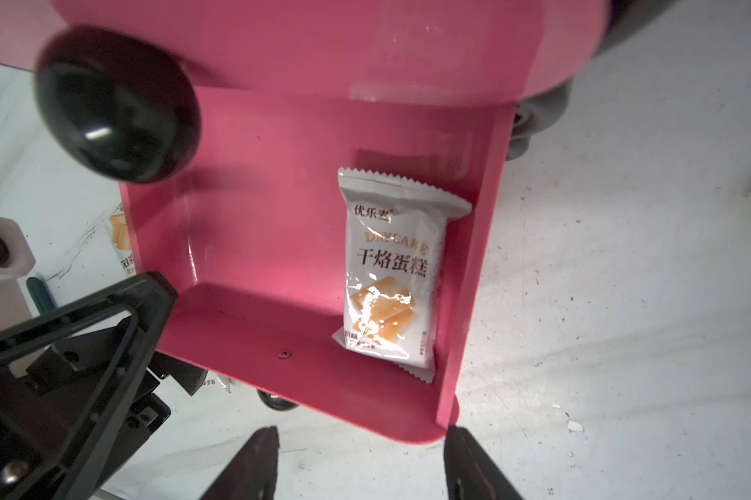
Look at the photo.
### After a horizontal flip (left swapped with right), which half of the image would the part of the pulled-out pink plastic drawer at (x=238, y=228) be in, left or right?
right

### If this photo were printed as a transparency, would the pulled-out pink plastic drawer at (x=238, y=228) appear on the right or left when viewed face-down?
right

